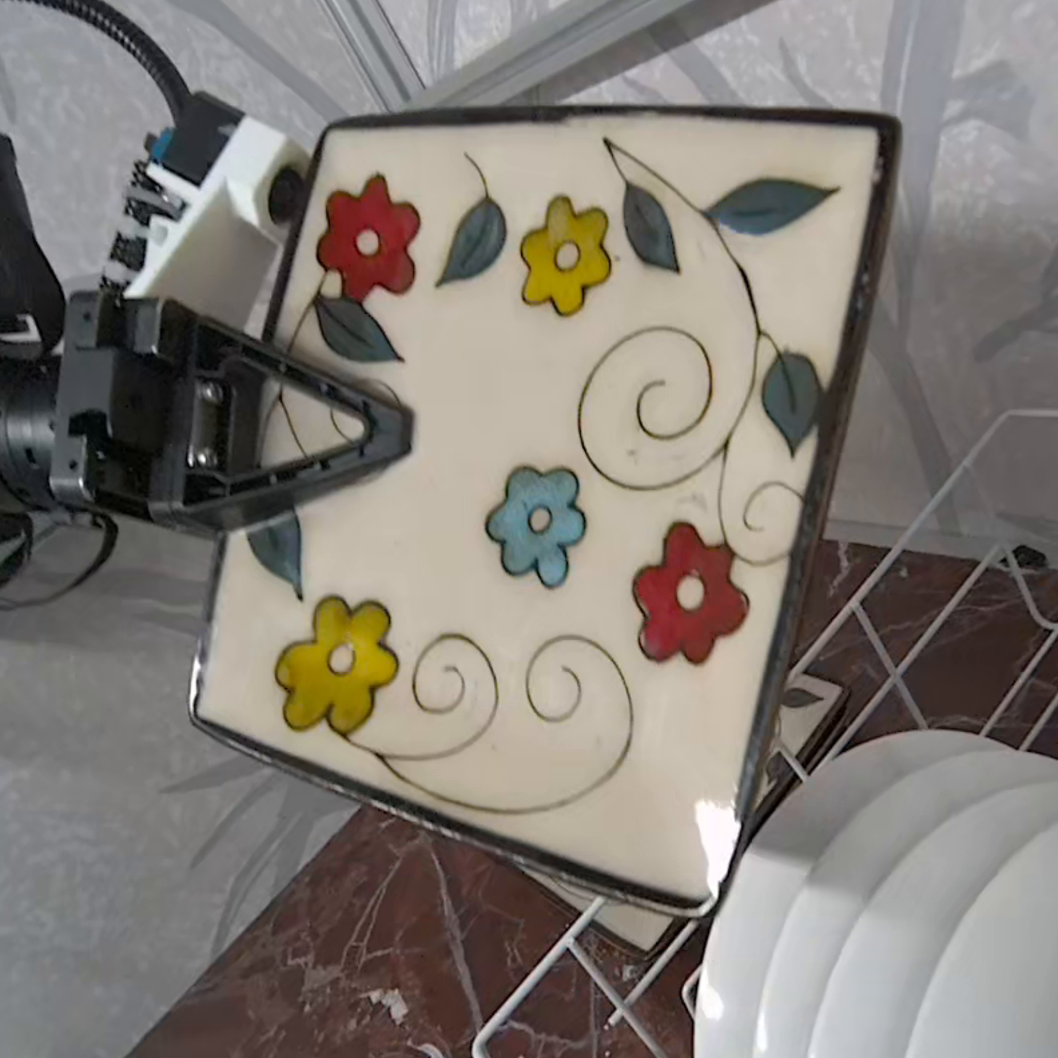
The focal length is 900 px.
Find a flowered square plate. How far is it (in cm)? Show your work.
Location: (494, 641)
Edges: (445, 830), (620, 110)
Apparent span = √((620 - 445)² + (830 - 110)²) = 741 px
True span ≈ 21.6 cm
Depth = focal length × true span / apparent span = 900 × 21.6 / 741 = 26.2 cm
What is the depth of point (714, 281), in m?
0.268
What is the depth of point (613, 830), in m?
0.260
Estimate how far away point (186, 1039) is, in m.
0.703
